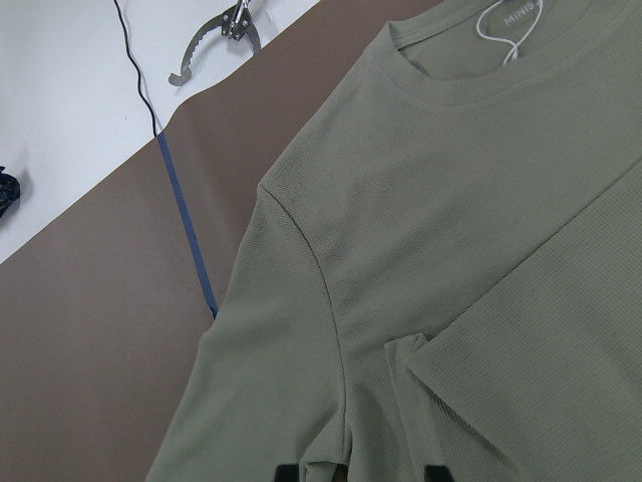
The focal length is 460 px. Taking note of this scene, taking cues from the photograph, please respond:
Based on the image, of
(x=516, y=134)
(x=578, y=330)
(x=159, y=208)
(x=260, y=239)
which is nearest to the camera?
(x=578, y=330)

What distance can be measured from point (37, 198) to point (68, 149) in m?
0.100

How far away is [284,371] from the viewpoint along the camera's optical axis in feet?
1.223

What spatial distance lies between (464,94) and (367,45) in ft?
0.321

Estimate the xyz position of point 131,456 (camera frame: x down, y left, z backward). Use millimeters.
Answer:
(204, 179, -436)

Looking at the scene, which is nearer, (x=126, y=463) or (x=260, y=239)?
(x=260, y=239)

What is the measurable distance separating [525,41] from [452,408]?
25.6 centimetres

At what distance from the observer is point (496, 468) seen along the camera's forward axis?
0.946 feet

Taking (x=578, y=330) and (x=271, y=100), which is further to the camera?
(x=271, y=100)

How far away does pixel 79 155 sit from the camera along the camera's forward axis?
0.724 metres

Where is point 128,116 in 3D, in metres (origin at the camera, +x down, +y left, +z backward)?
(-0.180, 0.285, -0.682)

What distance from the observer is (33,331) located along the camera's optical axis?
1.767ft

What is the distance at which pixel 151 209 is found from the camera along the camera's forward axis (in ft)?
1.563

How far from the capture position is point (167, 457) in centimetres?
41.3

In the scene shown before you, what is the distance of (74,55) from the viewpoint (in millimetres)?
777

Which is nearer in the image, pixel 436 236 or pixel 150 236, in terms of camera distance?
pixel 436 236

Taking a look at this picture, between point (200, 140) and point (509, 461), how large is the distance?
375 millimetres

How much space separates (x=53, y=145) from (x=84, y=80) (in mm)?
117

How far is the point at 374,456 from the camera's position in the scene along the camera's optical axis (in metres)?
0.328

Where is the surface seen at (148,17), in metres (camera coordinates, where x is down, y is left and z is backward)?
(-0.334, 0.261, -0.698)

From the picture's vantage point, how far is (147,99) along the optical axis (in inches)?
26.35

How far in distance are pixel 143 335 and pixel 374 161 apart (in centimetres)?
28.1

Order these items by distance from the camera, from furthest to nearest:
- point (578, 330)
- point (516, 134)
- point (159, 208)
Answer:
point (159, 208) → point (516, 134) → point (578, 330)
